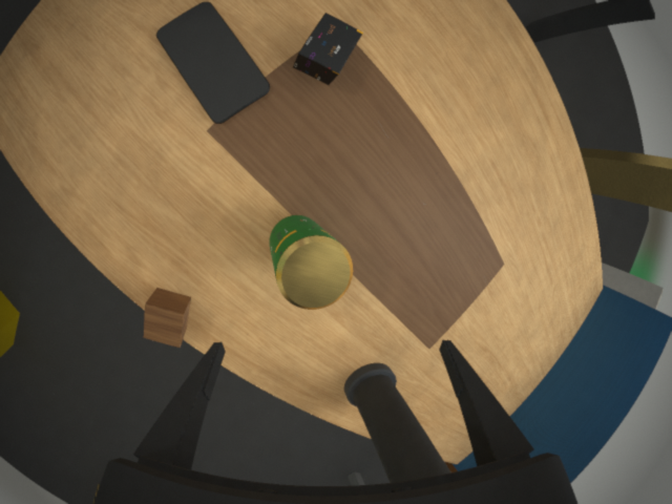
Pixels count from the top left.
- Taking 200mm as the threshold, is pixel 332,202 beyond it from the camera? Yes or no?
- yes
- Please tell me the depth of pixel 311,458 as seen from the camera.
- 1659mm
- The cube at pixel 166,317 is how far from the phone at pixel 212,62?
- 296mm
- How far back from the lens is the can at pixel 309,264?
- 224mm
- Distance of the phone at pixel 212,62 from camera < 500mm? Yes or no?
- yes
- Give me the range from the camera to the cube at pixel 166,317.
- 273mm
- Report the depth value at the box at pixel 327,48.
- 243mm
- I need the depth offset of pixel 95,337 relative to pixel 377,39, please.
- 733mm
